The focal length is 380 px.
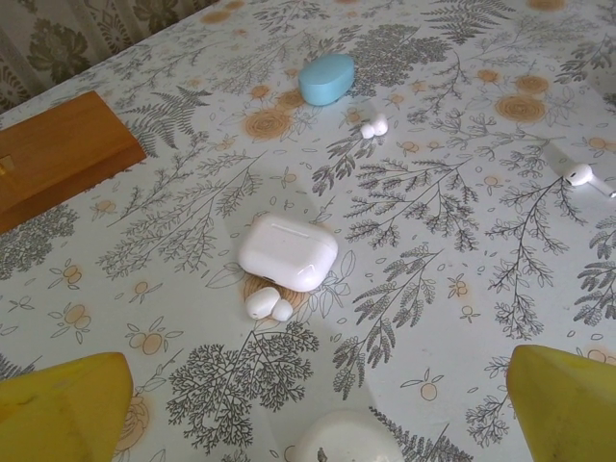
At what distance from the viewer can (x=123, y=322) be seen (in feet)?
0.75

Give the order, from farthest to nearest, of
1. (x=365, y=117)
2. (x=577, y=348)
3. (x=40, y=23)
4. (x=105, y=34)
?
(x=105, y=34)
(x=40, y=23)
(x=365, y=117)
(x=577, y=348)

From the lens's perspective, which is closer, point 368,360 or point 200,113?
point 368,360

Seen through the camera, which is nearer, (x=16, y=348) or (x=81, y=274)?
(x=16, y=348)

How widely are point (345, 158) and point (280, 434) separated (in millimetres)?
203

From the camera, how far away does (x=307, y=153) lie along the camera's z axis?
1.019ft

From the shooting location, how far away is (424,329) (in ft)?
0.68

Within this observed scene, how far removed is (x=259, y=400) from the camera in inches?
7.61

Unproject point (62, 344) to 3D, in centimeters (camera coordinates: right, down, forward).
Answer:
(-15.1, 6.8, 22.5)

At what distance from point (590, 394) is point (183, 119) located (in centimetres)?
36.7

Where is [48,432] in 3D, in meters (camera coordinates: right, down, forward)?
(-0.046, 0.036, 0.066)

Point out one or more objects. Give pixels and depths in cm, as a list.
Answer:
- pale teal pebble-shaped case (327, 79): 33.4 cm
- lone white stemmed earbud (580, 174): 25.4 cm

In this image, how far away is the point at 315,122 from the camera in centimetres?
33.5

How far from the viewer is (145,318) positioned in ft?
0.76

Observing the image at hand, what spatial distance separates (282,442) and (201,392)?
0.05m

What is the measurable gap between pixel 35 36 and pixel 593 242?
560 mm

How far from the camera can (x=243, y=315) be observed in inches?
8.85

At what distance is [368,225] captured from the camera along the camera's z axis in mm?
257
